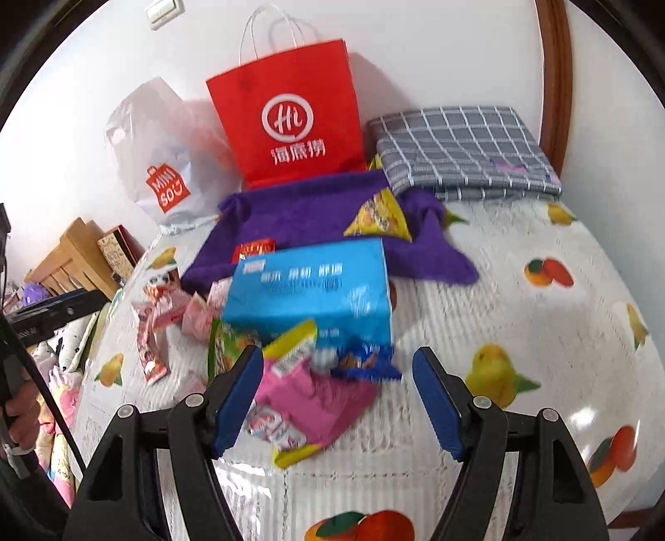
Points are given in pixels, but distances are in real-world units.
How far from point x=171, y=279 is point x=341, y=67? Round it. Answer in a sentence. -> My estimate is 39 cm.
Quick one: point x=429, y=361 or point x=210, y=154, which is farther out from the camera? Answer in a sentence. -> Point x=210, y=154 sits farther back.
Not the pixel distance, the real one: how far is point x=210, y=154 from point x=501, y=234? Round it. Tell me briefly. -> 51 cm
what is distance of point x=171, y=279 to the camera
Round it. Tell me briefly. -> Around 30 cm.
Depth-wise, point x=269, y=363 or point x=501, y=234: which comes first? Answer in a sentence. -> Point x=269, y=363 is closer.
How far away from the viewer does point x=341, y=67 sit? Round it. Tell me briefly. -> Approximately 28 cm.
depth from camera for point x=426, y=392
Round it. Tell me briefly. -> 9 cm from the camera.
